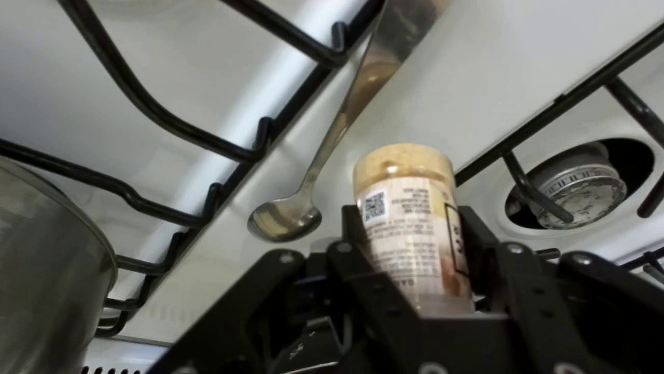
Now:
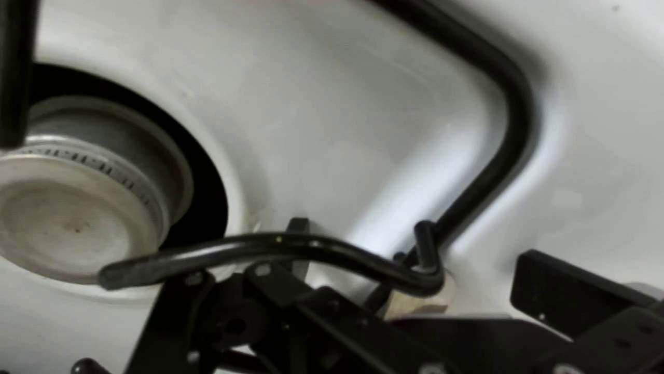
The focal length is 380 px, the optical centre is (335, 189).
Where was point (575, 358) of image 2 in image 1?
on the gripper
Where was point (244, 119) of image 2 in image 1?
out of view
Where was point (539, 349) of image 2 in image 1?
on the gripper
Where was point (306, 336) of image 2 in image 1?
on the gripper
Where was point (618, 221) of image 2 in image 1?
out of view
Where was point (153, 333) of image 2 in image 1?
on the gripper
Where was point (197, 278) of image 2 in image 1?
on the gripper
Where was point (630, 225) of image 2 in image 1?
out of view
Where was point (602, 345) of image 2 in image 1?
on the gripper
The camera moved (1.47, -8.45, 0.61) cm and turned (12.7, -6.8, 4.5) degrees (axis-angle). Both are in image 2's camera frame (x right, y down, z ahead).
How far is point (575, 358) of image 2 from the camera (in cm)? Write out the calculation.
In image 1: it moves with the camera, so can't triangulate
Depth ≈ 7.3 cm
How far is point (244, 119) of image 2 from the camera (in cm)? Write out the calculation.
In image 1: out of view, so can't triangulate
Depth ≈ 12.3 cm
